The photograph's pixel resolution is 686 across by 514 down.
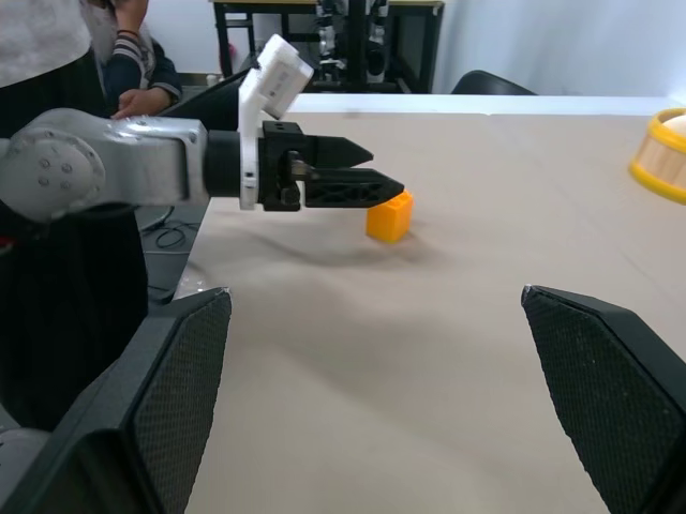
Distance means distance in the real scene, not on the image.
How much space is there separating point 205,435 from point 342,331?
0.21 metres

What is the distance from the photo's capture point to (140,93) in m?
1.16

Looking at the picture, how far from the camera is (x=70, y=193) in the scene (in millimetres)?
260

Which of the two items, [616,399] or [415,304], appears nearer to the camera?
[616,399]

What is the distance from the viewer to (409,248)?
14.42 inches

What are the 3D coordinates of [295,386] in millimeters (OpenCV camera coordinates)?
(-25, 77, 252)

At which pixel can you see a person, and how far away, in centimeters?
(63, 43), 49.9 centimeters

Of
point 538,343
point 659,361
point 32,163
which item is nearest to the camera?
point 659,361

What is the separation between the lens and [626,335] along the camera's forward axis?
7.1 centimetres

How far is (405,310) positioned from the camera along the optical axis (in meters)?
0.31

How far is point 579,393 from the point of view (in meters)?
0.08

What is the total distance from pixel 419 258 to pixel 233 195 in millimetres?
161

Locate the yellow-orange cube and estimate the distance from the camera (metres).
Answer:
(390,216), 0.357 metres

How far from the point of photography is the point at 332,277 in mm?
333

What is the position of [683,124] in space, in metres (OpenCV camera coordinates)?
(0.394, -0.150, 0.475)

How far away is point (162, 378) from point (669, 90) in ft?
3.26

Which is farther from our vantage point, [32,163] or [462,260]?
[462,260]

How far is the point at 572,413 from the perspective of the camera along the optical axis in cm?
8.2

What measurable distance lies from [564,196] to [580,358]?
0.44 meters
